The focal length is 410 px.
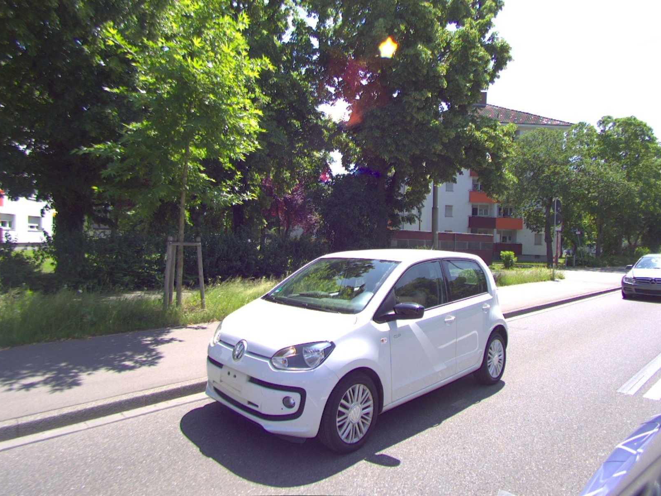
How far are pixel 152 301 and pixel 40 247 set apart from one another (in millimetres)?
4860

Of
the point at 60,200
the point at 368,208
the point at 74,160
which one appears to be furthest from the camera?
the point at 368,208

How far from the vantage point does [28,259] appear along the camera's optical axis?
1058 cm

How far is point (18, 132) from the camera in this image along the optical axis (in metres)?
10.3

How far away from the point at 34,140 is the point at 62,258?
11.3 feet

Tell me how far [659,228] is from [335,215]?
50.2 meters

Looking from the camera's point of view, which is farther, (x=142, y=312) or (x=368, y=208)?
(x=368, y=208)

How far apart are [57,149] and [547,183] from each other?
30464 mm

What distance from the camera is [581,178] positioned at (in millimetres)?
31906

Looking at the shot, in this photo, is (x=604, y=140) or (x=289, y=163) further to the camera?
(x=604, y=140)

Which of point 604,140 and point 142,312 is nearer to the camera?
point 142,312

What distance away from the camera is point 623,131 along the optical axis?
3492cm

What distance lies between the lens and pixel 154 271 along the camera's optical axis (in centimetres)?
1037

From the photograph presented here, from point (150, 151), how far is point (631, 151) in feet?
134

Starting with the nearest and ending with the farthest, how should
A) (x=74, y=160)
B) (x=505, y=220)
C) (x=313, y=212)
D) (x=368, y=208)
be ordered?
(x=74, y=160)
(x=368, y=208)
(x=313, y=212)
(x=505, y=220)

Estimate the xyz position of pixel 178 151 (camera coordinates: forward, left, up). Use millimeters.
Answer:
(7547, 2881, 1758)

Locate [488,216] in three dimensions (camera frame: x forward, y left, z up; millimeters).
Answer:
(45050, -16720, 3271)

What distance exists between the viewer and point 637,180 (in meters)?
36.2

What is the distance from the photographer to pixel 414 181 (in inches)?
793

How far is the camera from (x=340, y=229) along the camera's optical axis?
54.4 feet

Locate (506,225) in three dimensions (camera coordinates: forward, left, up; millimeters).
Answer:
(45243, -18657, 2291)

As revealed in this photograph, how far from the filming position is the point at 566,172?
97.4ft

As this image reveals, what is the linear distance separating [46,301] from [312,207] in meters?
10.9
